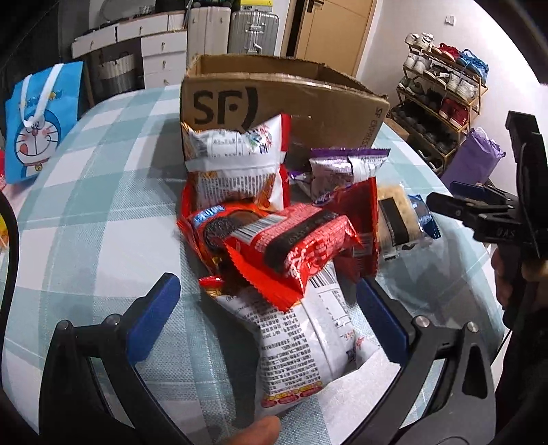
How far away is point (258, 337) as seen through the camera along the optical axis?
89mm

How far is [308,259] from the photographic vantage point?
9.8 centimetres

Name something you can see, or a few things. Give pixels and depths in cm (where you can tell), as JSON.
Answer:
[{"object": "blue cartoon bag", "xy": [33, 127]}, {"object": "open cardboard box", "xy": [274, 99], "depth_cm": 16.8}, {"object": "red cookie pack", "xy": [291, 243], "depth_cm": 9.9}, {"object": "white pack", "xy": [308, 348], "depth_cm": 8.0}, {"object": "shoe rack", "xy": [441, 92]}]

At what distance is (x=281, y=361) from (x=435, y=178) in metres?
0.415

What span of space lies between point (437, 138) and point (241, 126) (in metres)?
1.721

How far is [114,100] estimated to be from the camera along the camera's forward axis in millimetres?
355

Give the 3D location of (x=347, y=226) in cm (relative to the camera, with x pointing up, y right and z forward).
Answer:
(-0.7, 4.8, 12.2)

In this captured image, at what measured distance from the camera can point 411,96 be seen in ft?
4.003

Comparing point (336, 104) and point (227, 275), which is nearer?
point (227, 275)

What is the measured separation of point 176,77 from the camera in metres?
1.300

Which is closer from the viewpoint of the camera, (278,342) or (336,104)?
(278,342)

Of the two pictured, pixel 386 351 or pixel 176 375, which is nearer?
pixel 386 351

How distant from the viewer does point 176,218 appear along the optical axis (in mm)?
175

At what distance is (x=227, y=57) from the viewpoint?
9.36 inches

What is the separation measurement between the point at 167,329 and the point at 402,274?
0.208 m

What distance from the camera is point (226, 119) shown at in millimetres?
174

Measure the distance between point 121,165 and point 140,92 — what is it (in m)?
0.327

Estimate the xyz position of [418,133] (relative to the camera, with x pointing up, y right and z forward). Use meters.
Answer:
(0.648, 1.187, 1.269)
